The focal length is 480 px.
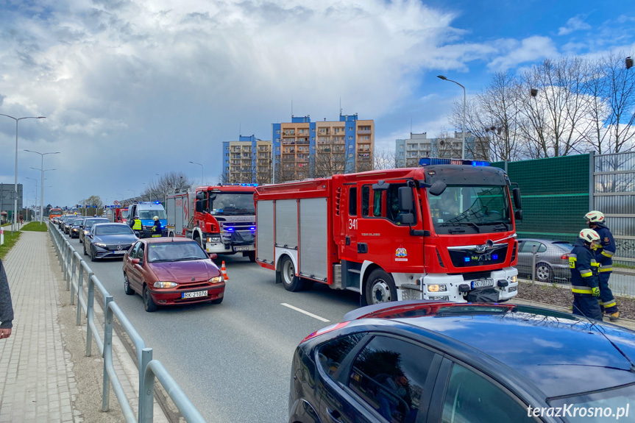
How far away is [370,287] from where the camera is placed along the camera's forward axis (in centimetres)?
909

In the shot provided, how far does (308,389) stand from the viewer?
316cm

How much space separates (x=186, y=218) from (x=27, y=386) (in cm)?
1536

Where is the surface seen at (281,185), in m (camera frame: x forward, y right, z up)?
(12.64, -0.95, 0.68)

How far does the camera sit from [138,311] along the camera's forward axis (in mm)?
9609

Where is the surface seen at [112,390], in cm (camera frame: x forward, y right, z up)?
(467, -200, -175)

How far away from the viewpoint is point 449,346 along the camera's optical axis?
7.54 feet

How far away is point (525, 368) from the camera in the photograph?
2.04 m

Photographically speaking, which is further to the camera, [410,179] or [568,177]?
[568,177]

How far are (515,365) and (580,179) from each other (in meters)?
17.5

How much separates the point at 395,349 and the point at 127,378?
4.00 m

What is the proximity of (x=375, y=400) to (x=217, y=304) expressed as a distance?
826 centimetres

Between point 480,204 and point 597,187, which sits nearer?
point 480,204

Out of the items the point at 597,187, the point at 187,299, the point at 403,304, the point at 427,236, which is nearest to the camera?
the point at 403,304

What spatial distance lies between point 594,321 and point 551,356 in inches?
34.8

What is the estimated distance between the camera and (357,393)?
8.83 feet

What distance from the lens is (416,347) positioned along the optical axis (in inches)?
97.3

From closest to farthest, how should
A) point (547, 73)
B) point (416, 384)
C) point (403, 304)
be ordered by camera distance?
point (416, 384) → point (403, 304) → point (547, 73)

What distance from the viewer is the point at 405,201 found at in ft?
25.7

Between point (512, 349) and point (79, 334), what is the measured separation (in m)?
7.11

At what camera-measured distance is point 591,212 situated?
7738 millimetres

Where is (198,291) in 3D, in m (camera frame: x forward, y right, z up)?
(9.43, -2.35, -1.58)

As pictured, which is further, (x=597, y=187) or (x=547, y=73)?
(x=547, y=73)
